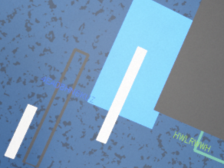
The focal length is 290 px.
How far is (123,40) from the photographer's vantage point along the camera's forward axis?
0.514 feet

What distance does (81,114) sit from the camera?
15.9 cm

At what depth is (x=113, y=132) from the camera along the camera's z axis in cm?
16.2

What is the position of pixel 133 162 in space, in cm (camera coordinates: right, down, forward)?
(1.2, 4.3, 16.6)

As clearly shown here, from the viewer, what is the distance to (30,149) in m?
0.16

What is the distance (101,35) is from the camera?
155 millimetres

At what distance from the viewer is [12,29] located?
0.15 meters

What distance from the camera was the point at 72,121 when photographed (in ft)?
0.52

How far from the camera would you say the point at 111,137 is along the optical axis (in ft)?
0.53

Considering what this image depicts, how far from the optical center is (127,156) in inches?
6.49
